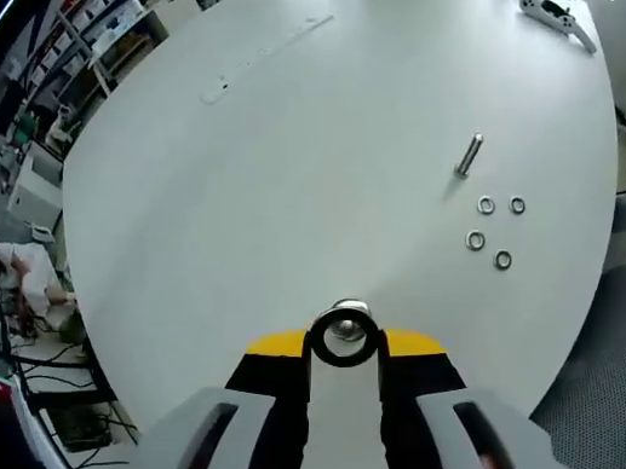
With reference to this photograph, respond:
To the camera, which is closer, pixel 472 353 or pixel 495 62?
pixel 472 353

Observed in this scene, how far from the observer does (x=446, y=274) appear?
0.21 m

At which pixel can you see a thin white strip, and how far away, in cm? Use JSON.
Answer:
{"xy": [263, 58], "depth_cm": 36.5}

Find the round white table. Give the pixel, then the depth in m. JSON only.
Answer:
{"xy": [299, 164], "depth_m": 0.276}

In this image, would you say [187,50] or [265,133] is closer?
[265,133]

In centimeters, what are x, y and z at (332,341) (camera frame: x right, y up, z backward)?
(1.6, -9.7, -21.6)

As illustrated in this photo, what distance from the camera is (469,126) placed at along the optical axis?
241 mm

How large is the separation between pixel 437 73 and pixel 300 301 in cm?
34.3

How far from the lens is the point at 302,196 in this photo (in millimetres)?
264

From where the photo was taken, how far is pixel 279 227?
260 mm

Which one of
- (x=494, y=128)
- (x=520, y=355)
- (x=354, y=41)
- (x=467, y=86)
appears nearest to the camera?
(x=520, y=355)

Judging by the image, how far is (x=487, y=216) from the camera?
8.27 inches

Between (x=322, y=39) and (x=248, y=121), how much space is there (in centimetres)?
21.1

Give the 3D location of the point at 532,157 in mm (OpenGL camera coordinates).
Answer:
(258, 88, -210)

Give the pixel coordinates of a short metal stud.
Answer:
[346, 334]

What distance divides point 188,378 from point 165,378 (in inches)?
1.73

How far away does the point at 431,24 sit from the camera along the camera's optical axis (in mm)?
311

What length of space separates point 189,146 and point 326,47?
269 mm

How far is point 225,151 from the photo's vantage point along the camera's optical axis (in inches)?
12.25

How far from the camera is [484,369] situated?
171 millimetres
